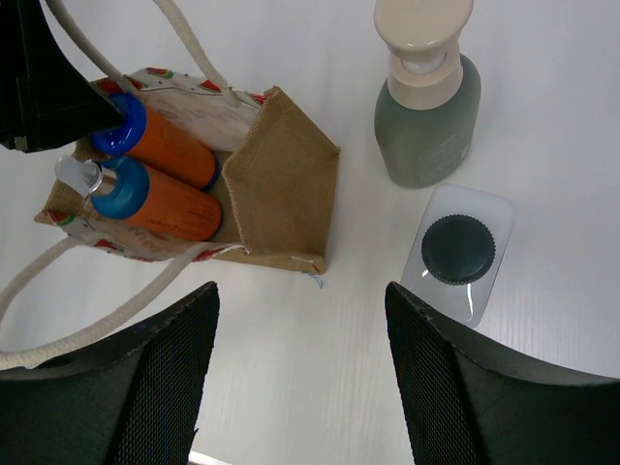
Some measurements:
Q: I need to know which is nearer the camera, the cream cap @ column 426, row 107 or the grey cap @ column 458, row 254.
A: the grey cap
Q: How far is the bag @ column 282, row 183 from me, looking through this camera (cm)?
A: 32.2 centimetres
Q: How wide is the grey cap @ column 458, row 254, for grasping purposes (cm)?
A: 3.5 centimetres
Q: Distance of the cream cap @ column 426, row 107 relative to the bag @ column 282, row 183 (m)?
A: 0.132 metres
